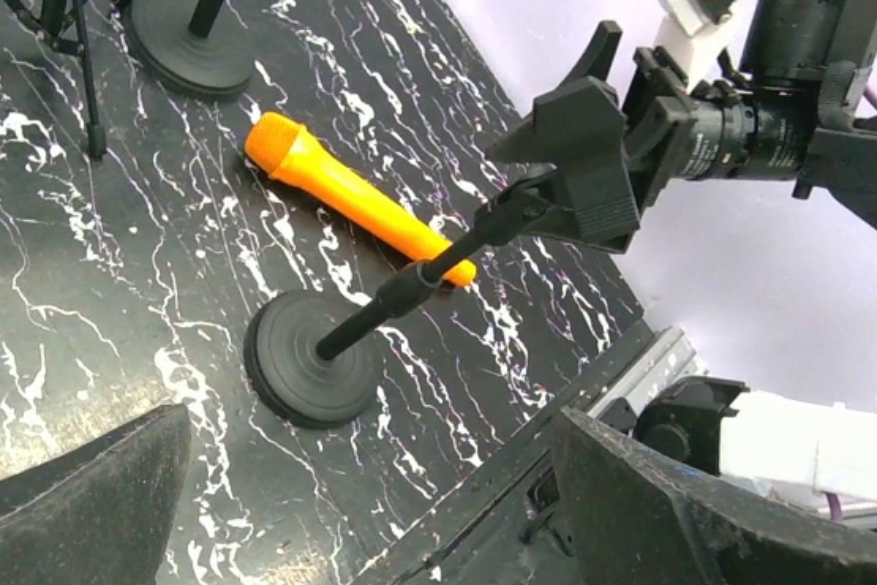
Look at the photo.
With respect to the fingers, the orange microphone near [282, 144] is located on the left.
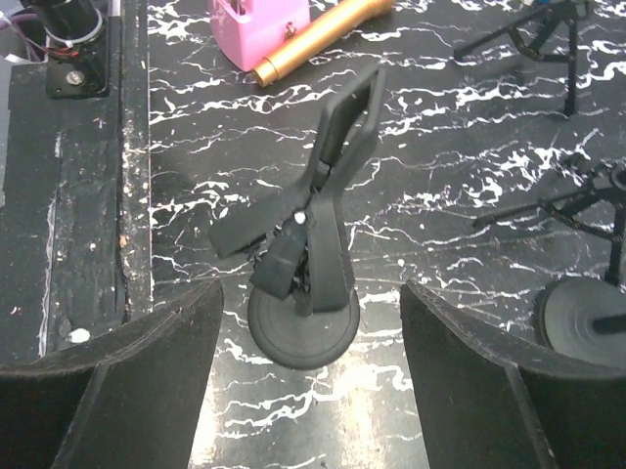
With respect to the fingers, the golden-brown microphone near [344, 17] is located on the right.
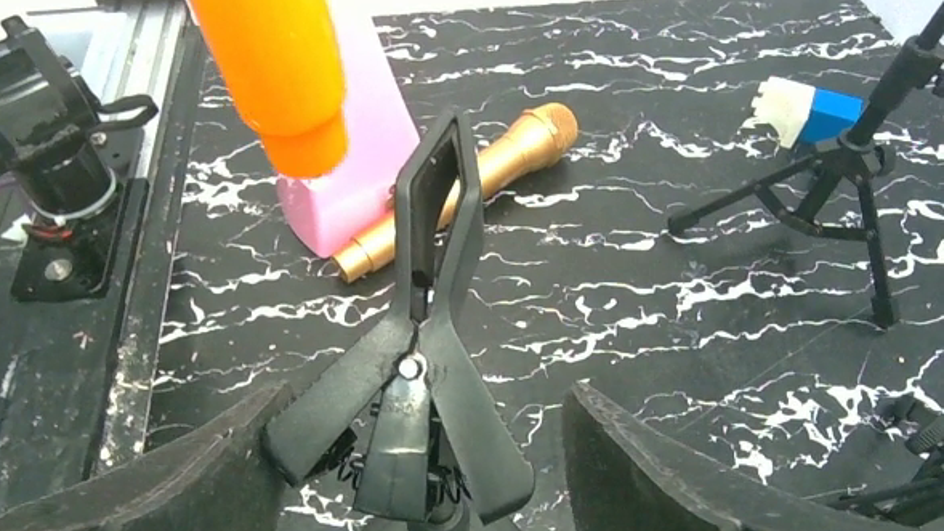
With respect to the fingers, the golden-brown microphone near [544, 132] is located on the right.
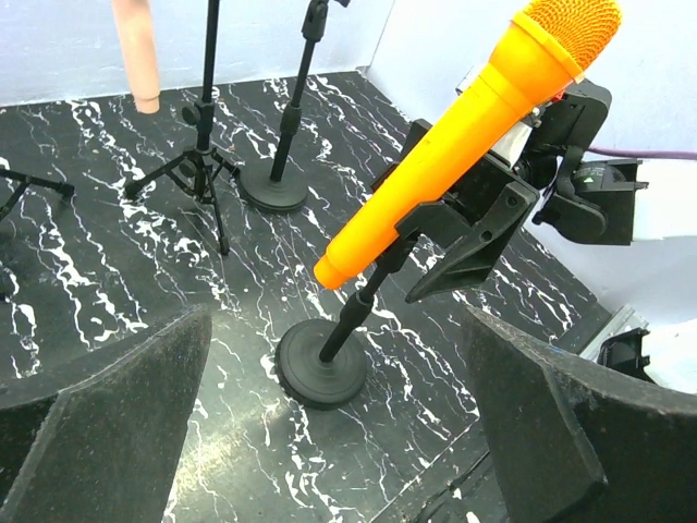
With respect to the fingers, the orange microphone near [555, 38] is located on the right.
